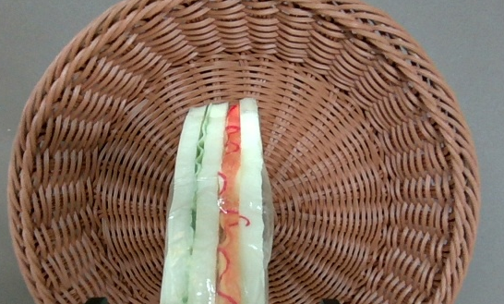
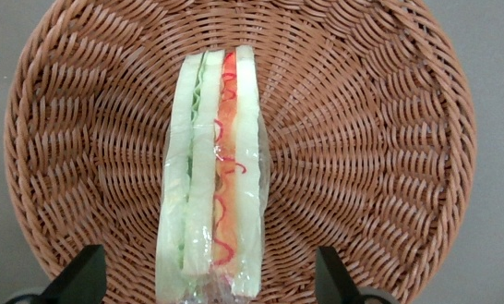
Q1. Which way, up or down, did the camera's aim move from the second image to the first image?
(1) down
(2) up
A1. (2)

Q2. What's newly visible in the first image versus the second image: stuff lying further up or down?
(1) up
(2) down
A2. (1)

